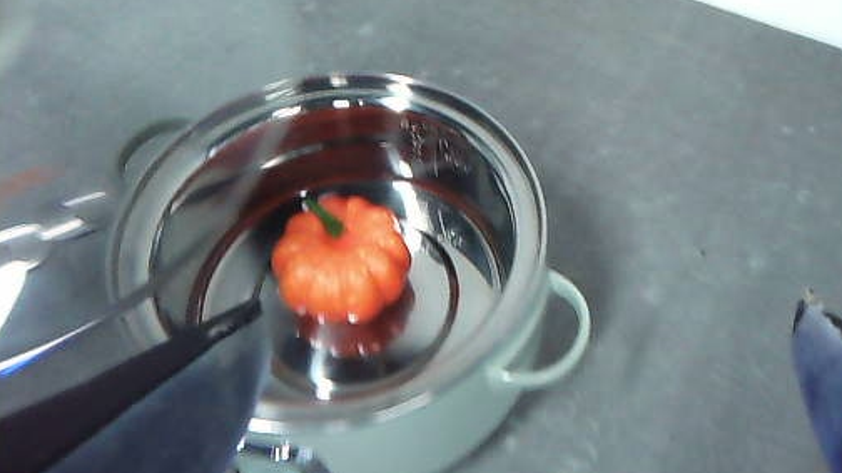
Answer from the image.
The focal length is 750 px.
I need to know which of the orange pumpkin near 341,259 and the pot near 403,430 is closer to the gripper fingertips.
A: the pot
B: the orange pumpkin
A: the pot
